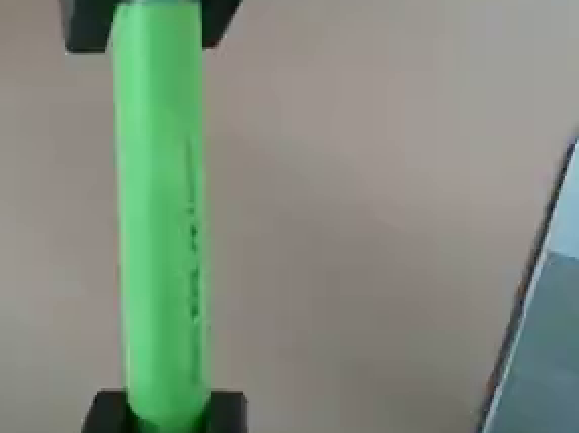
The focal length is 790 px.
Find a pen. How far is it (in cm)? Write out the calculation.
Location: (164, 209)
Endpoints: (120, 232), (205, 230)
Size in the image = √((205 − 120)² + (232 − 230)²) = 85 px
Actual size ≈ 1.5 cm
Depth = focal length × actual size / size in the image = 790 × 1.5 / 85 = 13.9 cm
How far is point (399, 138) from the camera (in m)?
0.533
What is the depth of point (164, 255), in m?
0.138
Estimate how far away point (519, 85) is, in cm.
53.1
